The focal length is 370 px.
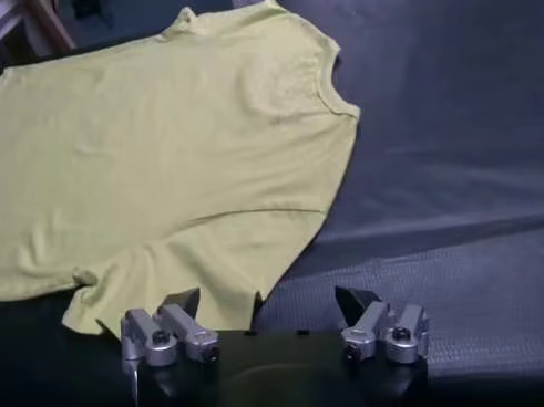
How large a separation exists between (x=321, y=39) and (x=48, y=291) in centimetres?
42.0

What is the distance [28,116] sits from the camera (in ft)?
1.663

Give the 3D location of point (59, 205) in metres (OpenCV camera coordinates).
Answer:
(-0.226, 0.002, 0.373)

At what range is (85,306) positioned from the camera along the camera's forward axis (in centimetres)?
28.0

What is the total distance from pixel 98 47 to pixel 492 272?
0.667m

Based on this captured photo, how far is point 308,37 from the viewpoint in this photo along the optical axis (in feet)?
1.583

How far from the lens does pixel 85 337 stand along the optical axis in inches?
10.69

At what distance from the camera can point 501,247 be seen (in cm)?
25.9

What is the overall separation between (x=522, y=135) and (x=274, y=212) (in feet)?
0.717

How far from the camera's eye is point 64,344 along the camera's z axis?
0.271m

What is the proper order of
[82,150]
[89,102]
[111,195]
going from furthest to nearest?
[89,102], [82,150], [111,195]

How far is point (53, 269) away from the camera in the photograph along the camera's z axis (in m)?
0.318

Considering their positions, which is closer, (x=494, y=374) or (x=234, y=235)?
(x=494, y=374)

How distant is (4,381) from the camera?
0.261 metres

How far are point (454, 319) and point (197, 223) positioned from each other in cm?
20.8

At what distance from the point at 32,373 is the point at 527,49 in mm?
541

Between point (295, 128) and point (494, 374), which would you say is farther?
point (295, 128)

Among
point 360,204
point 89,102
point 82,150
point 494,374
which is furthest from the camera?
point 89,102

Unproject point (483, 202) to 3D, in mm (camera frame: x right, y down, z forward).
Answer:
(159, 0, 283)

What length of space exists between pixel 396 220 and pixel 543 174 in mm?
117

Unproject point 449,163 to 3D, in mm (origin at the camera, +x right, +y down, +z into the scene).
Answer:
(148, -34, 314)

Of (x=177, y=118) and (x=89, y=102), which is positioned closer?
(x=177, y=118)

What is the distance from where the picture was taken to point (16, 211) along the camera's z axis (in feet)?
1.241
